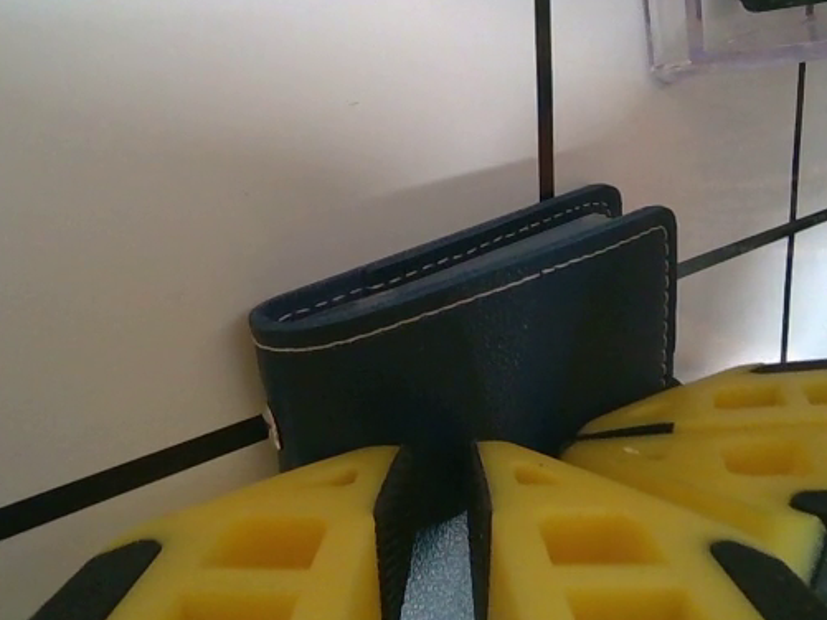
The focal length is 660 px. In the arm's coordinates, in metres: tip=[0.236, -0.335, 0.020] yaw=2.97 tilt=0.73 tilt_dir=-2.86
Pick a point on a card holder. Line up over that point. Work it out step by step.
Card holder: at (524, 324)
Spot straight below the gripper: (419, 461)
Gap right in the image: about 0.018 m
Gap up in the image: about 0.018 m
Image right, in the arm's axes = (cos(yaw), sin(yaw)) = (cos(2.97), sin(2.97)) = (-0.985, 0.171)
Image up, in the arm's axes = (-sin(yaw), cos(yaw)) = (-0.171, -0.985)
Move = gap right * image right + gap up * image up = 0.018 * (-0.985, 0.171) + 0.018 * (-0.171, -0.985) = (-0.021, -0.015) m
Target = tip + move = (0.236, -0.335) + (-0.021, -0.015) = (0.215, -0.350) m
Distance to move = sqrt((-0.021)^2 + (-0.015)^2) = 0.026 m
Lined up before moving (within 0.02 m)? 0.026 >= 0.02, so no
